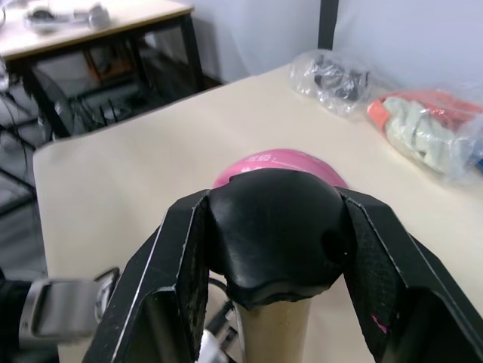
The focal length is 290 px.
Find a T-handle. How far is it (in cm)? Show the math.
Location: (274, 231)
Edges: (210, 266), (343, 266)
Span in pixels = 343 − 210 = 133 px
Physical span ≈ 3.4 cm
Distance from the camera = focal length × physical span / span in pixels = 290 × 3.4 / 133 = 7.4 cm
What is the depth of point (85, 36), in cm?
119.3
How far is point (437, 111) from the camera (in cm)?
53.2
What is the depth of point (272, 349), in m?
0.10
